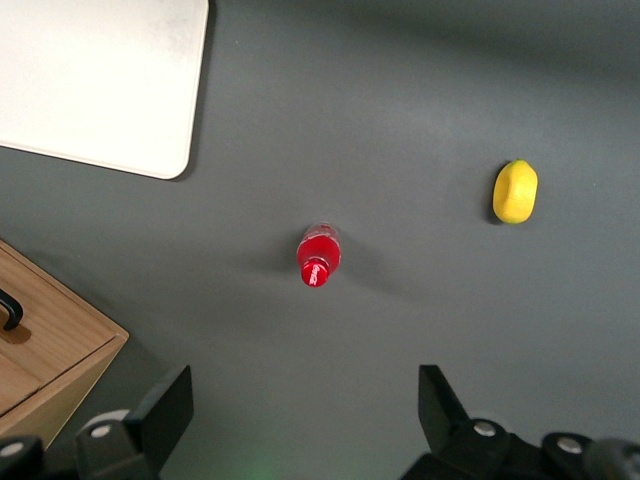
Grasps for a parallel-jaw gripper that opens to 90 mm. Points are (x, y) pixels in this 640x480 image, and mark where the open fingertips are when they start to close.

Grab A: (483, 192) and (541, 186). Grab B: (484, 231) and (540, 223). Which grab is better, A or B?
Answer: A

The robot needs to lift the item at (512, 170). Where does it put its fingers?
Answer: [[484, 191], [539, 194]]

